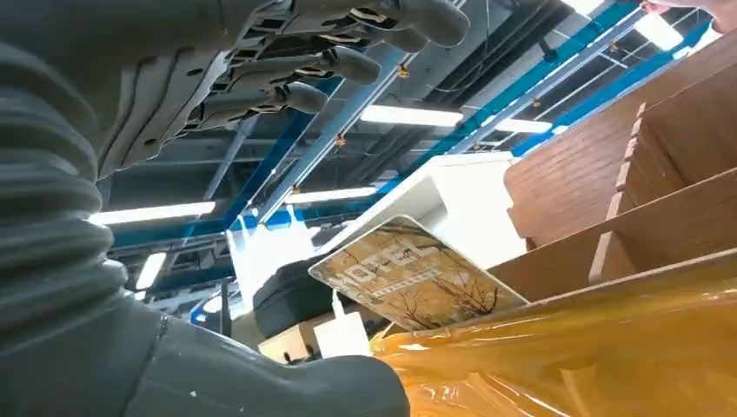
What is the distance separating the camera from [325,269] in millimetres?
122

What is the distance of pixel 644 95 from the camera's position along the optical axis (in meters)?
0.193
